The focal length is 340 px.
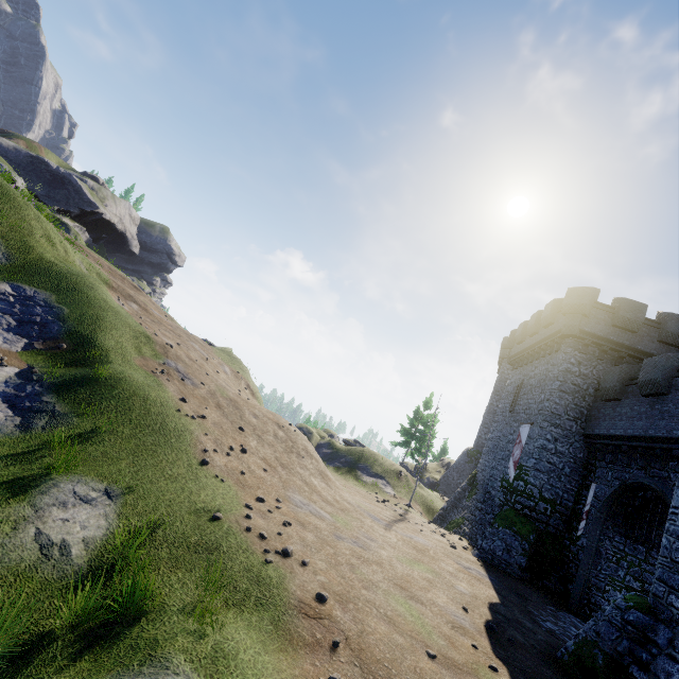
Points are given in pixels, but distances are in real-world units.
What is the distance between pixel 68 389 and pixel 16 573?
23.0 feet

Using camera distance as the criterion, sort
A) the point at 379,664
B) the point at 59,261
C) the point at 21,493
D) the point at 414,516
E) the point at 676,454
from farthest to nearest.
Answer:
the point at 414,516, the point at 59,261, the point at 676,454, the point at 21,493, the point at 379,664

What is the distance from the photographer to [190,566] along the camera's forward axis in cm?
765

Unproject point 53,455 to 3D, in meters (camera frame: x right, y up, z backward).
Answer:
(-7.57, -3.08, -8.99)

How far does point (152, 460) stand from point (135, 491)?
152 cm

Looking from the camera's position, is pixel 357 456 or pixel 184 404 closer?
pixel 184 404

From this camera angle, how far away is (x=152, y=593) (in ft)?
21.9

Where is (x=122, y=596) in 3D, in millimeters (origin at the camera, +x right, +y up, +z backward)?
(-4151, -4923, -6496)

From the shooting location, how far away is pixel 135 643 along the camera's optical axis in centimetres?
555

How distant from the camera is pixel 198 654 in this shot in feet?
17.9

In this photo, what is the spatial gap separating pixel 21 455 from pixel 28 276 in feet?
44.2

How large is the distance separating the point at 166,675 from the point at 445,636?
686 centimetres

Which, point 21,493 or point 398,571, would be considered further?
point 398,571

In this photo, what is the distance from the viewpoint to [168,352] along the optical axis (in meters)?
19.2

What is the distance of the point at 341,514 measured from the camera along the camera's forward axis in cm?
1476

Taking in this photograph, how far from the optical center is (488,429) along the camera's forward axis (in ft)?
156

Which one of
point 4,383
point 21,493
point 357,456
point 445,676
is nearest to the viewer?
point 445,676

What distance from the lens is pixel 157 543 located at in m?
7.91

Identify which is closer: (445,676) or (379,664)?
(379,664)

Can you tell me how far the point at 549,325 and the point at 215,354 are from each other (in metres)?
25.3

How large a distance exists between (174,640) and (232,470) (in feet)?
23.6

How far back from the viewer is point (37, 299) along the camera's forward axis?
16094 mm

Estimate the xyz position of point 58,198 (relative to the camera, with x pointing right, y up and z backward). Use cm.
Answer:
(-4283, 2145, -5181)
